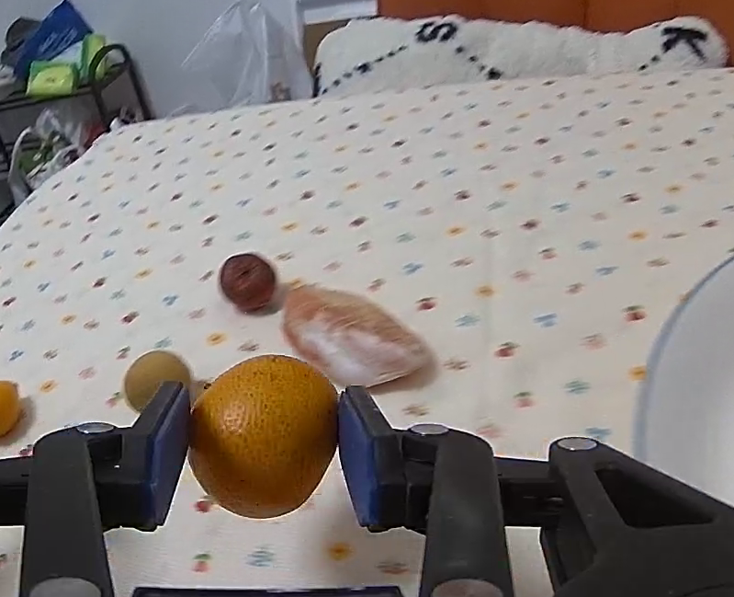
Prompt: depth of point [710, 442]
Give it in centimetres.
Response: 19.1 cm

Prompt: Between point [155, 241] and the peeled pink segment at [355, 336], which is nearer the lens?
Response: the peeled pink segment at [355, 336]

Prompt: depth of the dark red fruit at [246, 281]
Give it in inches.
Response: 11.8 in

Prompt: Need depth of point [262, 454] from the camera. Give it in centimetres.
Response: 12.5 cm

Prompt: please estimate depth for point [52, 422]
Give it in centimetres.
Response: 26.9 cm

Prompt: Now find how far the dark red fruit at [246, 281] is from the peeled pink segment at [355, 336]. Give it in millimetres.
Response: 71 mm

